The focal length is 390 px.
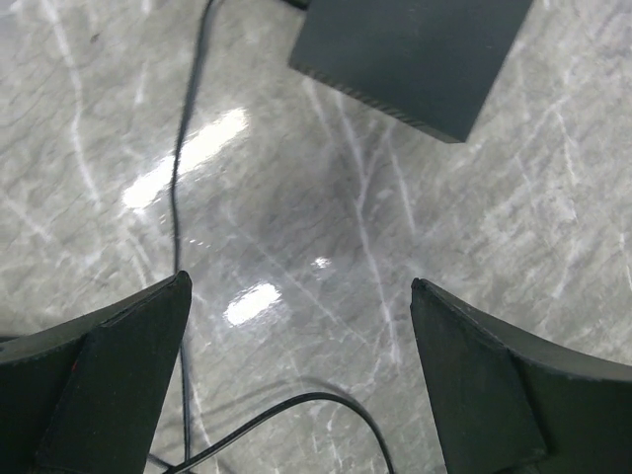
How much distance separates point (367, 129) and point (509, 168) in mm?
90

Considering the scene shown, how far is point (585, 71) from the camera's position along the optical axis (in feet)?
0.727

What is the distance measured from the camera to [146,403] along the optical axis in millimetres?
113

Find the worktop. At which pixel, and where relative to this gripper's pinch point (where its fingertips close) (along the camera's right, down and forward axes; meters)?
(296, 197), offset (-0.004, -0.041, 0.072)

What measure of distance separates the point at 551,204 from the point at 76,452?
26.1 cm

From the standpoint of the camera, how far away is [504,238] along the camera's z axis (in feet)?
0.788

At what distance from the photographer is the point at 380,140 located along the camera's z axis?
8.61 inches

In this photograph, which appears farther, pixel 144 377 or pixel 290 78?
pixel 290 78

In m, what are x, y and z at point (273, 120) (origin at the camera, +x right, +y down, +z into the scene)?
(-0.023, -0.065, 0.210)

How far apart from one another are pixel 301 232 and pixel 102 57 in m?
0.138

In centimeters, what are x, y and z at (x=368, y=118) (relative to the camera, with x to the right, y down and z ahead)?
(3.0, -6.7, 21.5)

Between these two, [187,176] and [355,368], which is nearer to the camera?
[187,176]

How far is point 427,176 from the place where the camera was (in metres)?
0.226

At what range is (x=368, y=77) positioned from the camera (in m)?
0.190

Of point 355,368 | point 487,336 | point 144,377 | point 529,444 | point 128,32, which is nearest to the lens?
point 529,444

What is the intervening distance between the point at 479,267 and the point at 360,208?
86mm

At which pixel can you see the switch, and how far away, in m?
(415, 49), 0.189 m

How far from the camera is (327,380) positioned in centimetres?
25.0

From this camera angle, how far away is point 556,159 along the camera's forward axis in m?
0.232
